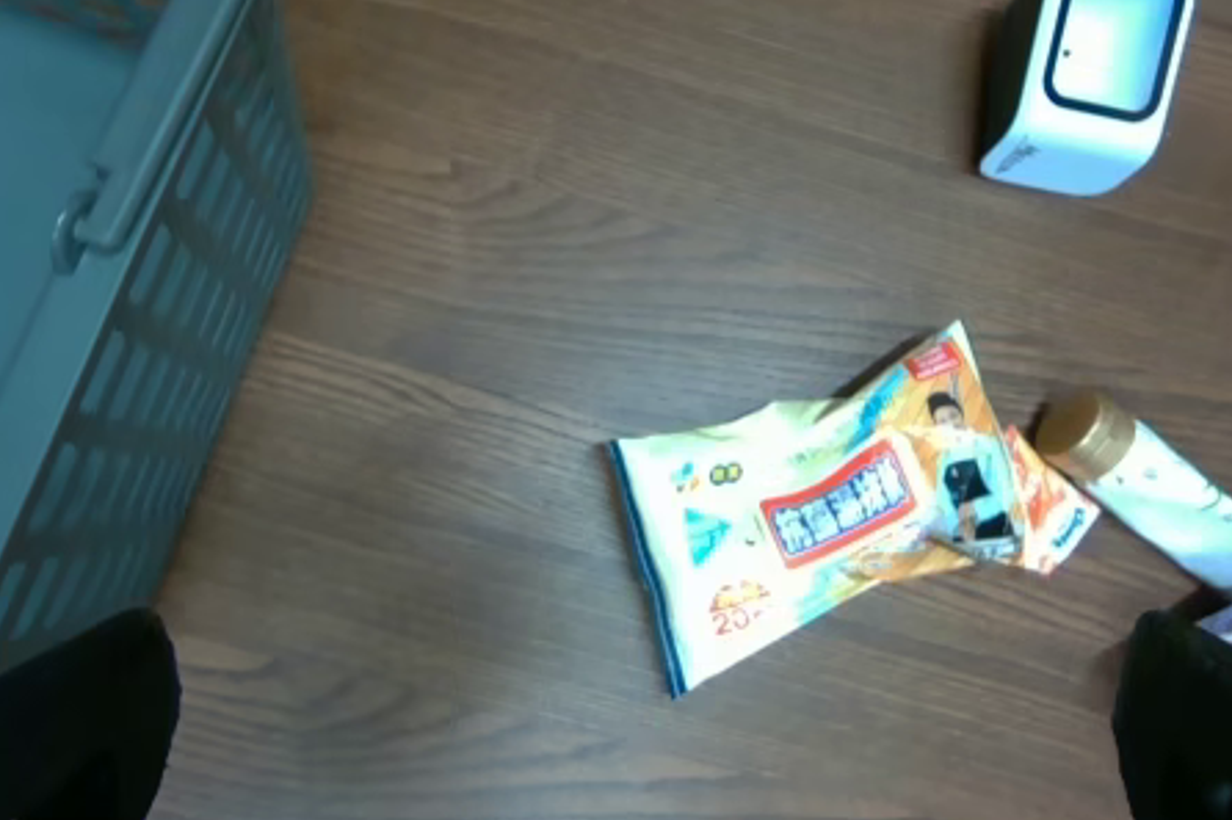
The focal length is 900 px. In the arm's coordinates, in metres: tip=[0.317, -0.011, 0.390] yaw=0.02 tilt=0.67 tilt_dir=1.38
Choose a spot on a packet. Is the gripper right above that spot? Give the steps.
Packet: at (802, 503)
Where the gripper would land: (502, 549)
Error right in the image ≈ 0.155 m
Error up in the image ≈ 0.027 m
Image right, in the arm's axes = (cos(yaw), sin(yaw)) = (cos(0.02), sin(0.02)) = (1.000, 0.020)
Image up, in the arm's axes = (-sin(yaw), cos(yaw)) = (-0.020, 1.000)
Move = error right × image right + error up × image up = 0.155 × (1.000, 0.020) + 0.027 × (-0.020, 1.000) = (0.154, 0.030) m
New position = tip + move = (0.317, -0.011) + (0.154, 0.030) = (0.471, 0.019) m
Distance to move = √(0.154² + 0.030²) = 0.157 m
Lined up (within 0.02 m)? 0.157 ≥ 0.02, so no
